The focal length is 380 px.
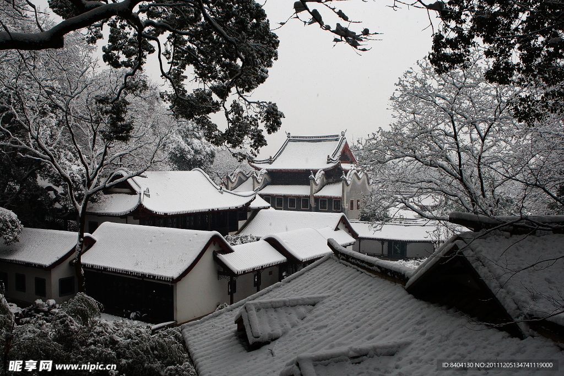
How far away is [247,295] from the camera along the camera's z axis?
15.2 meters

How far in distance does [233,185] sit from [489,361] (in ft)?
111

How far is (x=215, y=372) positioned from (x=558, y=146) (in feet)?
29.4

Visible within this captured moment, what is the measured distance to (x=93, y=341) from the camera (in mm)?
6043

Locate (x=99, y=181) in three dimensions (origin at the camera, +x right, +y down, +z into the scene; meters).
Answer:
(-10.48, -0.38, 22.03)

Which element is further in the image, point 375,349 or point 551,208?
point 551,208

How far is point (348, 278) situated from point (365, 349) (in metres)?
2.97

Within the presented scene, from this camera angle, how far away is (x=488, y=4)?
4.95 m

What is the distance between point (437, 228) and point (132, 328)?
9.16 metres

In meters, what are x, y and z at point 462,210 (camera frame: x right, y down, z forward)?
(5.02, 0.63, 10.65)

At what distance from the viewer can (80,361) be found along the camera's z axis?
18.0 feet

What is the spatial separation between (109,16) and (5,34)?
94 centimetres

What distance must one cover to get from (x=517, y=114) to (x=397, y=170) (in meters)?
5.56

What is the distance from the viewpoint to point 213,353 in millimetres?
5520

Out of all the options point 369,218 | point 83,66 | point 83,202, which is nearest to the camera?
point 83,202

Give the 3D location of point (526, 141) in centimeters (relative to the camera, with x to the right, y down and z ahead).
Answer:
(633, -121, 991)

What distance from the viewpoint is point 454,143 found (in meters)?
10.4

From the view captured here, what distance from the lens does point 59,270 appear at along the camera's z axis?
14.7 metres

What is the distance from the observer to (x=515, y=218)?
136 inches

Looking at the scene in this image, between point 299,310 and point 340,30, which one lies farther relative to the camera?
point 299,310

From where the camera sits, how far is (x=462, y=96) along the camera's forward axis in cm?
1022

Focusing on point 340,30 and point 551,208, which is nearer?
point 340,30

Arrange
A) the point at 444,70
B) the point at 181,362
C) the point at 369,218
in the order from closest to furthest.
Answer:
1. the point at 444,70
2. the point at 181,362
3. the point at 369,218
